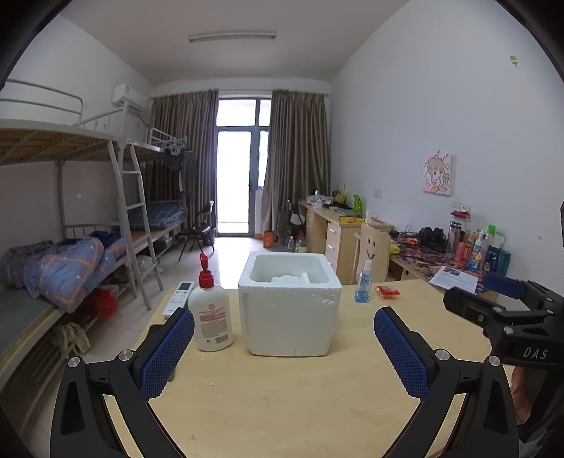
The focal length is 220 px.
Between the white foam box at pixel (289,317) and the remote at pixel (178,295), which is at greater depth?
I think the remote.
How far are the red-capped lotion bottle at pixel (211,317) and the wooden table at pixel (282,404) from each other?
~7.8 inches
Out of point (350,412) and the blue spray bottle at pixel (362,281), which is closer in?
Point (350,412) is nearer the lens.
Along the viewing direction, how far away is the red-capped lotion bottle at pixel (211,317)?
Depth: 14.4 inches.
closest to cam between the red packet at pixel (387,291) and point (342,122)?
The red packet at pixel (387,291) is the nearer one.
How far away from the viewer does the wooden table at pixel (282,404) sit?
The camera is 11.0 inches from the wooden table at pixel (282,404).
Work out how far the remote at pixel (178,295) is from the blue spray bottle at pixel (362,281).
Just about 20.6 inches.
